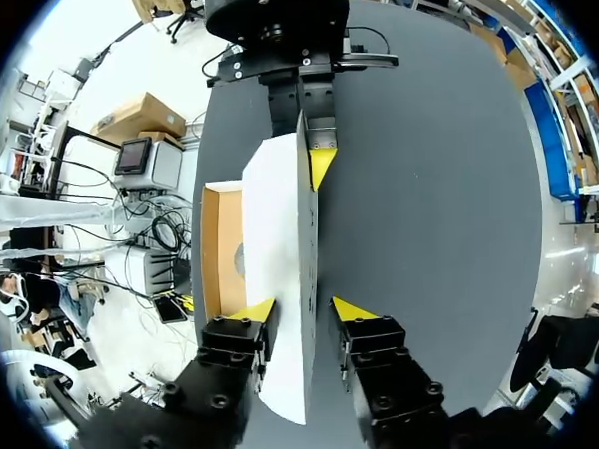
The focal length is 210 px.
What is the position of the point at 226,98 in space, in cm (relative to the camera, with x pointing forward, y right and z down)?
(29.8, -12.6, -21.5)

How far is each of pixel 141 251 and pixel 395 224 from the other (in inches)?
43.37

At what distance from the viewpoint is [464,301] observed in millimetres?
247

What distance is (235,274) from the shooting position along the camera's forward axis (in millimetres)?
289

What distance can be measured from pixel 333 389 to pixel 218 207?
1.132 ft

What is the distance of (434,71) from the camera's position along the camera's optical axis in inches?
10.14

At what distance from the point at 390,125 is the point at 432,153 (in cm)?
7.7

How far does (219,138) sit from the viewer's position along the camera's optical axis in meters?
0.30

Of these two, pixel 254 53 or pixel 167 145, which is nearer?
pixel 254 53

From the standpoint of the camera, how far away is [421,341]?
25.4 centimetres

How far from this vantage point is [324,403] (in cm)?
26.8

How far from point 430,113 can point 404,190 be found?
0.15 meters

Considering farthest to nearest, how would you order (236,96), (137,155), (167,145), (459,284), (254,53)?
1. (167,145)
2. (137,155)
3. (236,96)
4. (459,284)
5. (254,53)

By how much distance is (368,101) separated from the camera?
10.70 inches

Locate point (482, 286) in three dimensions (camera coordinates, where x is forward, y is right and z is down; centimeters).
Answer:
(24.3, 30.7, 10.4)

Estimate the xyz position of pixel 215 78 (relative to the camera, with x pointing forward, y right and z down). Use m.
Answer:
(0.117, -0.062, -0.106)

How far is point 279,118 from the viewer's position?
150mm

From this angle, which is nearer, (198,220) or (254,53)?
(254,53)

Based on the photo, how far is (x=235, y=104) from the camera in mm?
296

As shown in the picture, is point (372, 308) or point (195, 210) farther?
point (195, 210)

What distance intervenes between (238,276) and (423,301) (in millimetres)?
274

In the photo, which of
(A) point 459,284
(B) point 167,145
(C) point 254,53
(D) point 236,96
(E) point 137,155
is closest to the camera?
(C) point 254,53

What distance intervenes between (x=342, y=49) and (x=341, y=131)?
0.18m
